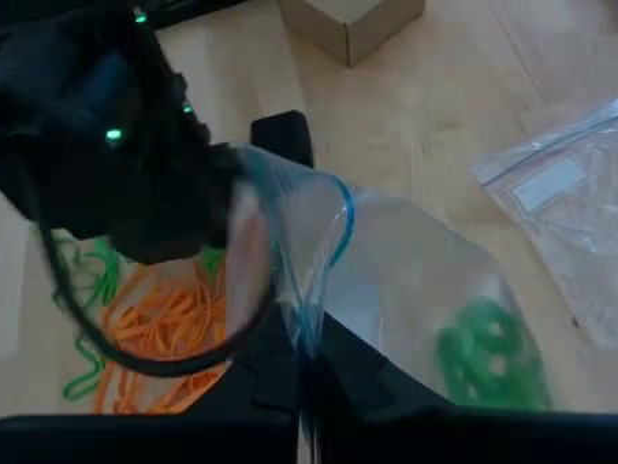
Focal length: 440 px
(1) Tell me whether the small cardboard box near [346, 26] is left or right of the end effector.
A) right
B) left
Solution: A
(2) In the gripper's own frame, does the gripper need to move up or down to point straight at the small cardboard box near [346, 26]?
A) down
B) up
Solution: B
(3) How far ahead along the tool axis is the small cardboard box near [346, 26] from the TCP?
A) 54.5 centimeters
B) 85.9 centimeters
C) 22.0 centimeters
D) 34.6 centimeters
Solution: D
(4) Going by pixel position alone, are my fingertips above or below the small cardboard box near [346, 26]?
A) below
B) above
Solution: A
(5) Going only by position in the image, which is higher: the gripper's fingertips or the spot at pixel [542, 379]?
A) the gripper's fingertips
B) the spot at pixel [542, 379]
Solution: A
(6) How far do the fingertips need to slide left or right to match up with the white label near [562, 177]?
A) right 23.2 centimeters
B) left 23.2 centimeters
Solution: A
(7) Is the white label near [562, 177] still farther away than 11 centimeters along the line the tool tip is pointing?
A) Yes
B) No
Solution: A
